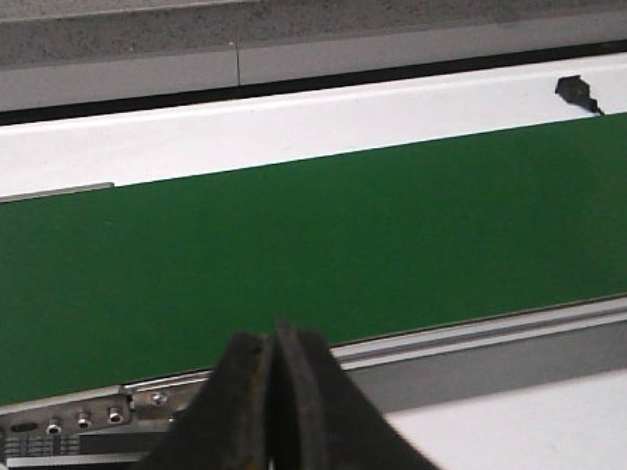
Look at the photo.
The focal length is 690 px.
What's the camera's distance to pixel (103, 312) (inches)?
14.3
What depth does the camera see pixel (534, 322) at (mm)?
373
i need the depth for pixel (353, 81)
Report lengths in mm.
649
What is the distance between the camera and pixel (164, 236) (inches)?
15.9
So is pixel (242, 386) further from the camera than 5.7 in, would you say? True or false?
False
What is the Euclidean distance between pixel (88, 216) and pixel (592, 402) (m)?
0.314
